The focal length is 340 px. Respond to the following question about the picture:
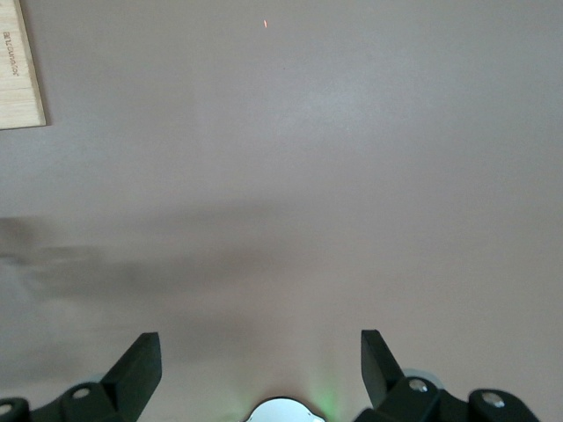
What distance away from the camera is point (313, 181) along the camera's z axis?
63.6cm

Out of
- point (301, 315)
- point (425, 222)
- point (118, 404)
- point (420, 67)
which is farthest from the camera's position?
point (301, 315)

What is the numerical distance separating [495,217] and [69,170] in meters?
0.81

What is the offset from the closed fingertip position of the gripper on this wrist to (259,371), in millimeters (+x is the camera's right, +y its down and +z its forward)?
(-42, 280, 560)

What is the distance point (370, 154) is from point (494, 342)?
47.7cm

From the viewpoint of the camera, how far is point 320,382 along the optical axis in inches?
28.66

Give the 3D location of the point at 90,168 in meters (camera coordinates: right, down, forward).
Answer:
(-0.363, -0.083, 0.634)

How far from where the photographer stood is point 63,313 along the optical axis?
69.9 centimetres

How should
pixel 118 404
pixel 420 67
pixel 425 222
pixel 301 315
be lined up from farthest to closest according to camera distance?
pixel 301 315 → pixel 425 222 → pixel 420 67 → pixel 118 404

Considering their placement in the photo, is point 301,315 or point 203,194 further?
point 301,315

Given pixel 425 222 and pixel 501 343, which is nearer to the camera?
pixel 425 222

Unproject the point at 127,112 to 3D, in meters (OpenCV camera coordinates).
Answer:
(-0.282, -0.180, 0.612)

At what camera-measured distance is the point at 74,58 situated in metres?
0.59

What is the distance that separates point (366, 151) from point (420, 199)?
0.456ft

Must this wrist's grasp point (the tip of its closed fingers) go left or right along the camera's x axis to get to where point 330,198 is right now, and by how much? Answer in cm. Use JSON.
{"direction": "right", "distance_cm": 9.9}

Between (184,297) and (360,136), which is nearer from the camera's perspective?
(360,136)

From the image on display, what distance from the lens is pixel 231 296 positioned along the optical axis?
0.69m

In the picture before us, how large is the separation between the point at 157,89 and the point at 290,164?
0.894ft

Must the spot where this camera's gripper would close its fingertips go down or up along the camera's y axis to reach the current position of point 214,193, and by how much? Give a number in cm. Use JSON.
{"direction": "up", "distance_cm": 9.5}

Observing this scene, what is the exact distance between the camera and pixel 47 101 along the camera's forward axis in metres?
0.61

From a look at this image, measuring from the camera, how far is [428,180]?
633mm

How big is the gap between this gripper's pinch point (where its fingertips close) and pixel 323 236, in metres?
0.50

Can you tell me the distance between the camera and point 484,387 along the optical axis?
28.60 inches

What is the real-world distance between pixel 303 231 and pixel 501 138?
0.40m

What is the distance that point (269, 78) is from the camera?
598 millimetres

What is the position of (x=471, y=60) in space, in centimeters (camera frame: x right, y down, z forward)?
(32.7, -26.6, 58.8)

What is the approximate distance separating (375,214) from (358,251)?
0.08 meters
